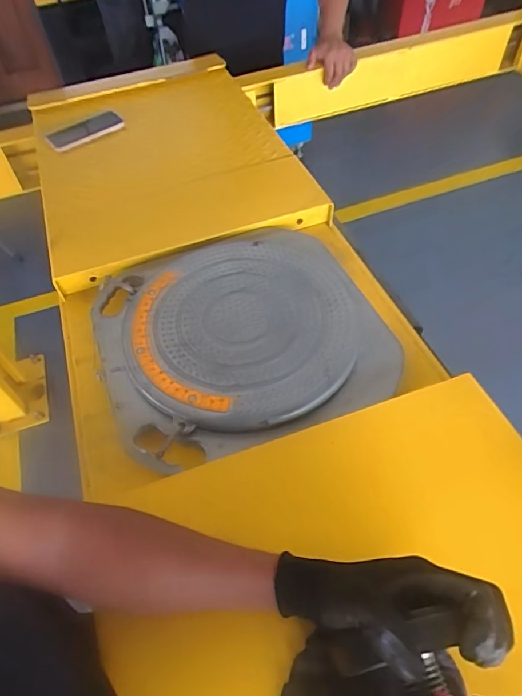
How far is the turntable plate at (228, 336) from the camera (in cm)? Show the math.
Edges: (104, 385), (367, 299)
Real span ≈ 39.9 cm
Span in pixels = √((367 - 104)² + (385 - 299)²) = 277 px
Focal length ≈ 460 px
Depth = focal length · real span / span in pixels = 460 · 39.9 / 277 = 66.3 cm
